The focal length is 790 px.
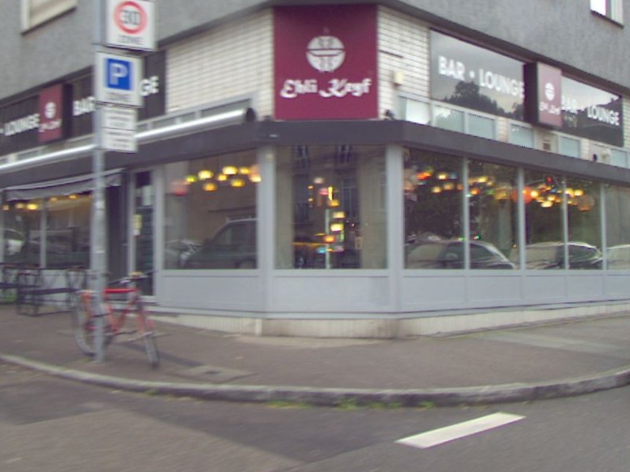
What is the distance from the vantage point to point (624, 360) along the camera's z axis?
903 cm

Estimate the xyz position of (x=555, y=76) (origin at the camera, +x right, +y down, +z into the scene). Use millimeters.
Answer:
(4075, -2650, 14247)

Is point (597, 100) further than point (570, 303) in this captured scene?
Yes

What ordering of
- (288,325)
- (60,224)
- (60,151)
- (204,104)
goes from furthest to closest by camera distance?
(60,224)
(60,151)
(204,104)
(288,325)

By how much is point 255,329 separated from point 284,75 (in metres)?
3.30

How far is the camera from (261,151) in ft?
34.0

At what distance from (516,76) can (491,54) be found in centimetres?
71

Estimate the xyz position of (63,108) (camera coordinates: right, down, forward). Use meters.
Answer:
(-4.70, -2.31, 14.23)

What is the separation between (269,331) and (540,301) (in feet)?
16.6

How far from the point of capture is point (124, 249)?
12.0 metres

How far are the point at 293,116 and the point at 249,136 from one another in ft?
2.56

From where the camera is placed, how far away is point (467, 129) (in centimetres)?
1228

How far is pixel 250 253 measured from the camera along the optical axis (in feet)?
34.9

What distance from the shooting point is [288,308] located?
10.3 m

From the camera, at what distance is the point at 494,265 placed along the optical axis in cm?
1276

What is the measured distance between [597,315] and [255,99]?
6.86 m

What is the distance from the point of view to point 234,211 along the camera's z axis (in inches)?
503

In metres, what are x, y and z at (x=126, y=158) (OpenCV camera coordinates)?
(-2.96, -1.16, 12.06)

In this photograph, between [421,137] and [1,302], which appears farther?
[1,302]

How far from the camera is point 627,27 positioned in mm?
16394

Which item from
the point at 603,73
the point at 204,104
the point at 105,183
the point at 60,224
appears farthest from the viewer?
the point at 60,224

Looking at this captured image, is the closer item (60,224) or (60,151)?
(60,151)

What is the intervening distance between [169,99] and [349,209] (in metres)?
3.66
